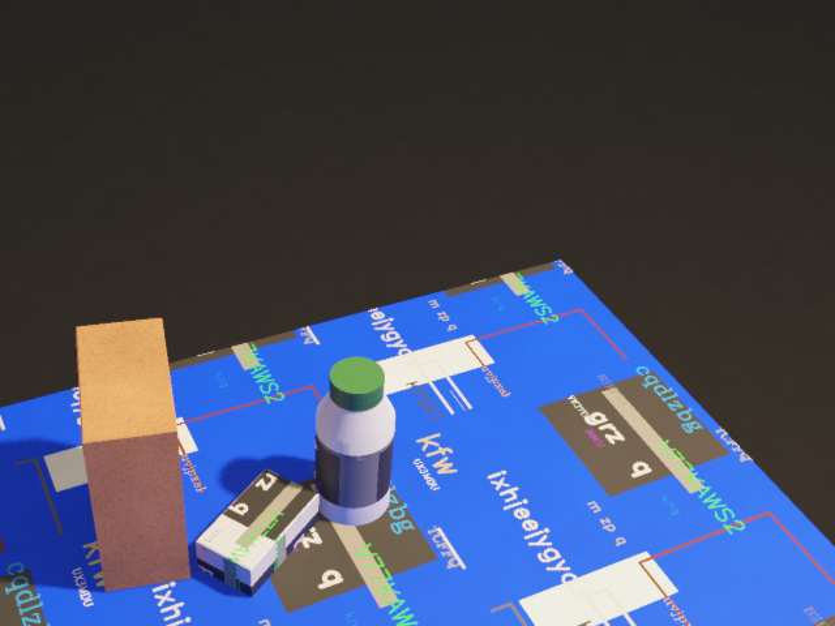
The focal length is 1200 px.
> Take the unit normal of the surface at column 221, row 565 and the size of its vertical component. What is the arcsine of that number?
around 0°
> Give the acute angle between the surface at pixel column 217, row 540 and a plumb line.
around 90°
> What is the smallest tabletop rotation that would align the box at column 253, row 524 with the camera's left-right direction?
around 60°
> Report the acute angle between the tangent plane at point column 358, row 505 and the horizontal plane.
around 89°
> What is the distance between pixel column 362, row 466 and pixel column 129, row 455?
around 5 inches
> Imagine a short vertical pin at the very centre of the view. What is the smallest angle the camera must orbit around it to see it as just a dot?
around 51°
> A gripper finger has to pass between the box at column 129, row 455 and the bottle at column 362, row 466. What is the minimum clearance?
around 3 inches
